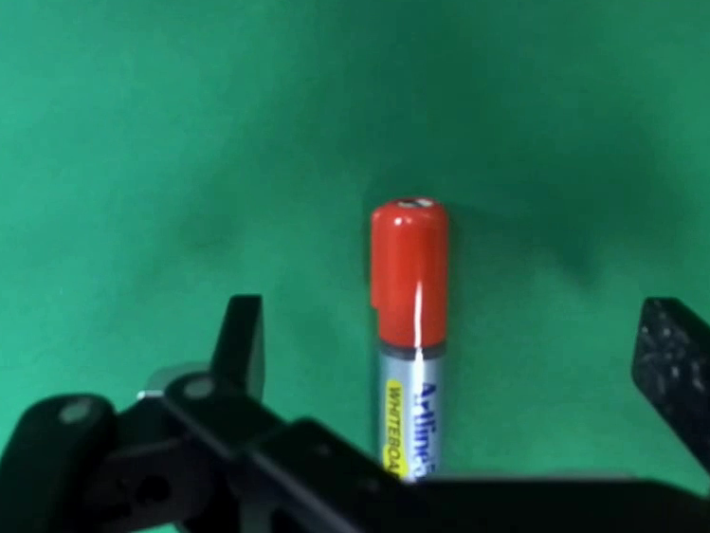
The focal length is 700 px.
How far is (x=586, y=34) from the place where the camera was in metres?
0.172

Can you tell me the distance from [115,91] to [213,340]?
72 mm

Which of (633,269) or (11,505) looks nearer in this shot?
(11,505)

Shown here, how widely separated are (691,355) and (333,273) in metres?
0.088

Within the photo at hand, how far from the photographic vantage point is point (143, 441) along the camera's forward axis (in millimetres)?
110

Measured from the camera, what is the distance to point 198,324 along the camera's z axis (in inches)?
7.56

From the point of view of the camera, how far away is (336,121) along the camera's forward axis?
175 mm

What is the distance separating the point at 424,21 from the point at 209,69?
5.4cm

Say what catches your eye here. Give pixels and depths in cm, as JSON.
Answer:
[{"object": "marker", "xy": [410, 276], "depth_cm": 17.8}]

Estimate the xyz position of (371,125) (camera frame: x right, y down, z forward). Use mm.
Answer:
(4, -36, 176)

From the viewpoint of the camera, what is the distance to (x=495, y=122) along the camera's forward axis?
0.583 feet

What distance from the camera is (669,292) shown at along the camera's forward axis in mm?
196

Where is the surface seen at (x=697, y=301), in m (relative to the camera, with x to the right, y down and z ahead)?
(0.094, 0.009, 0.198)

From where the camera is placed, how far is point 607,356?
0.202 metres

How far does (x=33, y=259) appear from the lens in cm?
18.3

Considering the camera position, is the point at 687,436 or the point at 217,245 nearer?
the point at 687,436

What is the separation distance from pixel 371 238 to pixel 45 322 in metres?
0.093

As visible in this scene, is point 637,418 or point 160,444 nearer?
point 160,444
